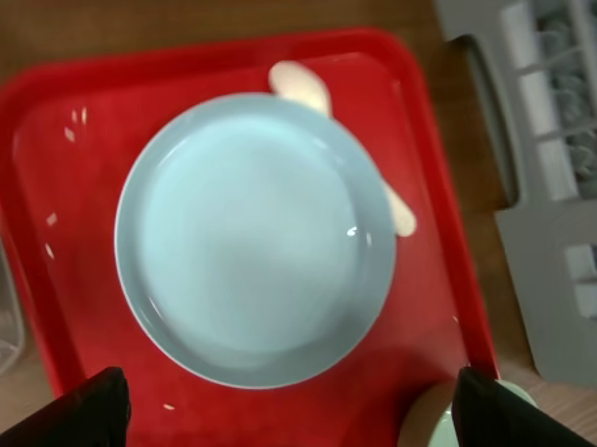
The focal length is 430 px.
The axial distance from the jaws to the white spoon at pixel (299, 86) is 23.7 cm.
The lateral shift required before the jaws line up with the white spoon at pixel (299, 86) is 0.3 cm right.
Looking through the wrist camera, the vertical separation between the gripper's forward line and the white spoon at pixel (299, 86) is 3.7 cm up.
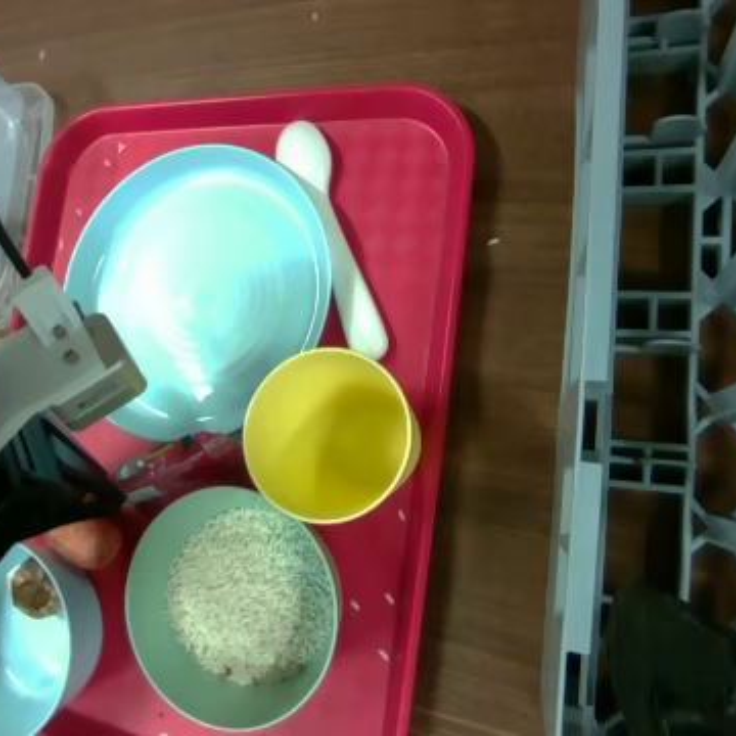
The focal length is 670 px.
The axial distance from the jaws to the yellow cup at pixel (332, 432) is 24.3 cm.
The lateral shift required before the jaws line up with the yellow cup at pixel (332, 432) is 2.1 cm right.
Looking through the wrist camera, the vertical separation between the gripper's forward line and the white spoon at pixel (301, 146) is 2.6 cm up.
